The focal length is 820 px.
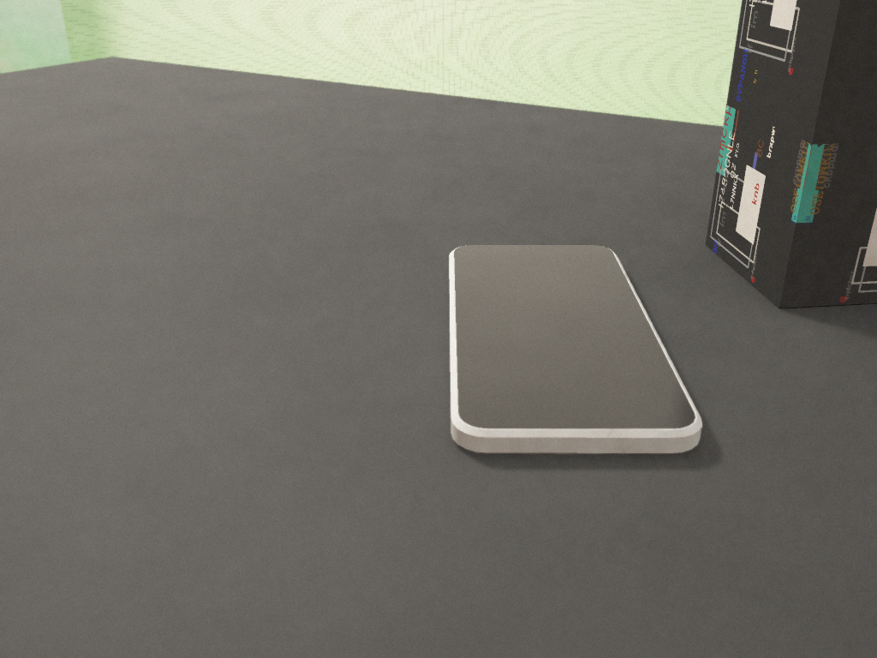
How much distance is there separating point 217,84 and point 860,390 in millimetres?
639

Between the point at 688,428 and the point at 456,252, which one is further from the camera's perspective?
the point at 456,252

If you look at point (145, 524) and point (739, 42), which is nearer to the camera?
point (145, 524)

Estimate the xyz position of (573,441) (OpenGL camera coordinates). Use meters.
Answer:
(0.036, -0.030, -0.221)

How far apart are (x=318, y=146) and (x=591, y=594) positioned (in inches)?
16.37

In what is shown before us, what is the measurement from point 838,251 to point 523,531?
180 millimetres

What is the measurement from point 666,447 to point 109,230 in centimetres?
28.7

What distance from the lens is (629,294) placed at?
0.301 metres

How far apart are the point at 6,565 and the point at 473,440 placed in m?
0.116

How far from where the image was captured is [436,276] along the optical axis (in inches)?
13.31

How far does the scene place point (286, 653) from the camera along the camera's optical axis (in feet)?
0.537

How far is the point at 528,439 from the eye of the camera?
8.69 inches

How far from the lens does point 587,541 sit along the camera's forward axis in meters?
0.193

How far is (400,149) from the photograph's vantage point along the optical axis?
0.528 m

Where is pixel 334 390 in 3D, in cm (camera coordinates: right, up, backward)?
(-3.2, -1.9, -25.6)

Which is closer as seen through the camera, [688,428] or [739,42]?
[688,428]

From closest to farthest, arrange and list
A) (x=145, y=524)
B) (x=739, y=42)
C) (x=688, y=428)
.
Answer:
(x=145, y=524)
(x=688, y=428)
(x=739, y=42)

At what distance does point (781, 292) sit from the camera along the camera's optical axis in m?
0.305

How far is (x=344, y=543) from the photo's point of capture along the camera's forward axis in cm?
19.2

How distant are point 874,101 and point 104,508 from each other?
26.9 centimetres

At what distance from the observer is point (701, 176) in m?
0.469

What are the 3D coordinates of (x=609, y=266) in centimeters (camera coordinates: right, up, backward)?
(6.8, 2.5, -32.6)

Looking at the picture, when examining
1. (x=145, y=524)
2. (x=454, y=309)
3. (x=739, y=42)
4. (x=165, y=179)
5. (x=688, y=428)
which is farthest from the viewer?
(x=165, y=179)
